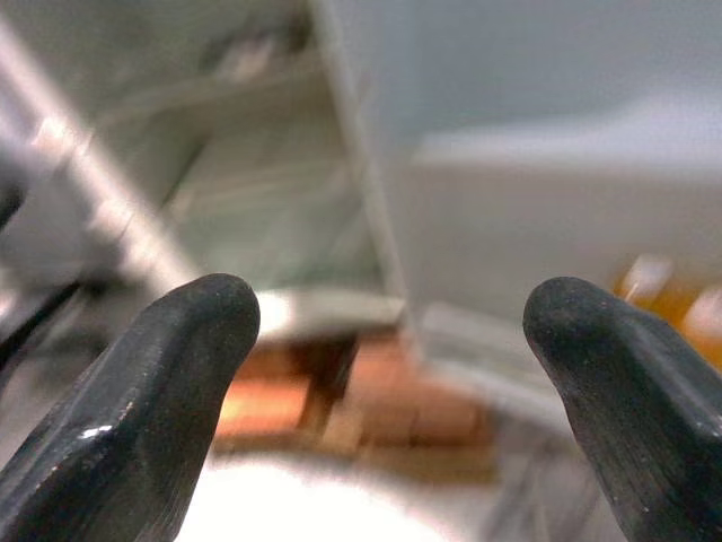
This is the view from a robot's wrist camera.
From the viewpoint of this photo, the spot at [270, 143] is 0.83m away.
Between the spot at [651, 340] and the spot at [42, 76], the one that comes first in depth is the spot at [651, 340].
From the viewpoint of this photo, the spot at [282, 271] is 0.86m away.
Between the spot at [306, 286] and the spot at [657, 340], the one that lies farther from the camera is the spot at [306, 286].
The spot at [210, 372] is at a depth of 0.08m.
